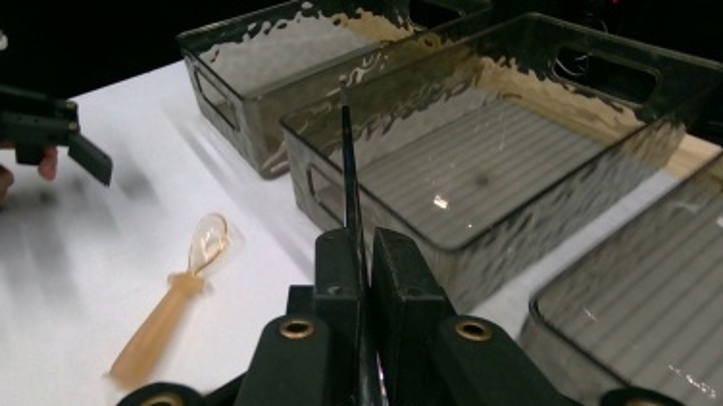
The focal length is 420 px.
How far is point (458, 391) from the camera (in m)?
0.061
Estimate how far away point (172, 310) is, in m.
0.259
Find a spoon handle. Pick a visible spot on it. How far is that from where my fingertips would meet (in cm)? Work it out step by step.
Where the fingertips would meet: pixel (351, 263), depth ≈ 11.2 cm
Spoon handle: pixel (137, 360), depth ≈ 23.3 cm
Forward = object depth − fingertip depth = 23.3 − 11.2 = 12.1 cm
Right of the fingertips ≈ -11.0 cm
Down from the fingertips ≈ 6.3 cm
Total distance = √(forward² + right² + down²) = √(12.1² + (-11.0)² + 6.3²) = 17.5 cm
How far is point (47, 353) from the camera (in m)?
0.258
